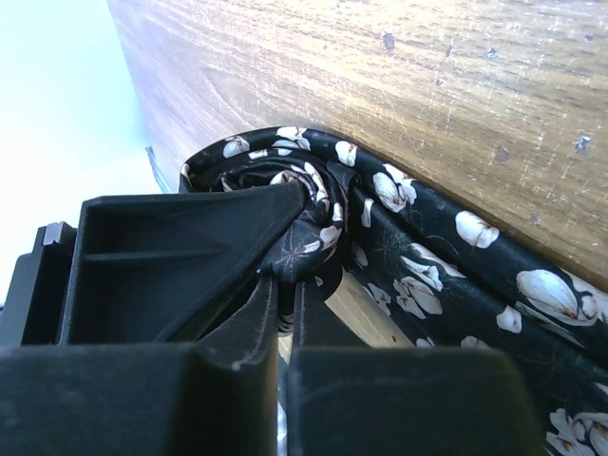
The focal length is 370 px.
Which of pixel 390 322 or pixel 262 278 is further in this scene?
pixel 390 322

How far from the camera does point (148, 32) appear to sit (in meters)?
0.351

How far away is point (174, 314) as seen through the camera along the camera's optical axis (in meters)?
0.128

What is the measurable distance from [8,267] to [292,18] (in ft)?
2.465

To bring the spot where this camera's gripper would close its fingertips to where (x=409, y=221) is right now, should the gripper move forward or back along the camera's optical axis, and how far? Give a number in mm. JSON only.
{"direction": "back", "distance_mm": 28}

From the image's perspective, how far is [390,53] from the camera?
0.352 ft

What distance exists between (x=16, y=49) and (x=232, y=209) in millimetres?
555

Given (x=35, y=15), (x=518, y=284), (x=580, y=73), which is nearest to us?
(x=580, y=73)

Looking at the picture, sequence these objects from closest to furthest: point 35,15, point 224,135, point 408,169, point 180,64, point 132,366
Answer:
point 132,366 → point 408,169 → point 224,135 → point 180,64 → point 35,15

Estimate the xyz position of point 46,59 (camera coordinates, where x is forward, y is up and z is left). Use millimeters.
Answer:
(518, 240, 366)

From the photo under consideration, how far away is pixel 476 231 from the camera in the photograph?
0.326 feet

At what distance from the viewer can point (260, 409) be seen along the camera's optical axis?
66 millimetres

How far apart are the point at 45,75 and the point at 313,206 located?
58.0cm

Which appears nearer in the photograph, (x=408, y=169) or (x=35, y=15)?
(x=408, y=169)

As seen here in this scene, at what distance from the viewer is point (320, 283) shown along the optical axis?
13.9 centimetres

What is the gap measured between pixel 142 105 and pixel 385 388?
606 millimetres

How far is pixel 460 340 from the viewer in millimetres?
116

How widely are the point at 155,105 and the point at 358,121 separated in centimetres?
39.9

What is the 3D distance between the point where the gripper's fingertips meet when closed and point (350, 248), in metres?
0.027

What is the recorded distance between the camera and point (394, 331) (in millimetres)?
162

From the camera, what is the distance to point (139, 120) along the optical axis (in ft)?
2.071

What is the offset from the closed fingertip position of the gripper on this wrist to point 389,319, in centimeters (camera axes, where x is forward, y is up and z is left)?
(1.3, -1.9, -4.2)

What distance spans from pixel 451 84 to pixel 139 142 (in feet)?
2.171

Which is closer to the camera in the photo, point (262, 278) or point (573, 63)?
point (573, 63)

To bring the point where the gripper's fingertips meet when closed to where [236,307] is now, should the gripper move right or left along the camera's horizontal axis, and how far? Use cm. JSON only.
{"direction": "left", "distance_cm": 2.0}

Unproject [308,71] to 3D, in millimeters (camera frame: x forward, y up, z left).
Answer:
(146, 62, -1)

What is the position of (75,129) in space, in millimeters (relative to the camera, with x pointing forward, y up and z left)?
(588, 160, 368)
